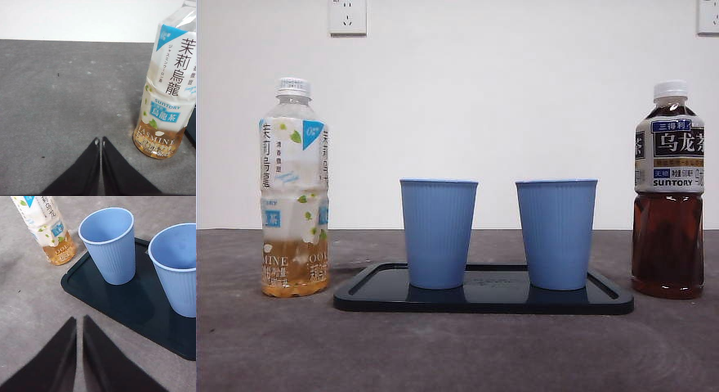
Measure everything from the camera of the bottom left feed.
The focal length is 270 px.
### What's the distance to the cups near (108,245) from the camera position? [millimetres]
363 millimetres.

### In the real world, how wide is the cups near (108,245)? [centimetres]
7.0 centimetres.

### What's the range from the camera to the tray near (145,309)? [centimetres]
38.5 centimetres.

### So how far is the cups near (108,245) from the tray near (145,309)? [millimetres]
108 millimetres.

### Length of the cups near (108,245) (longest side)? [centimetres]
11.9 centimetres.

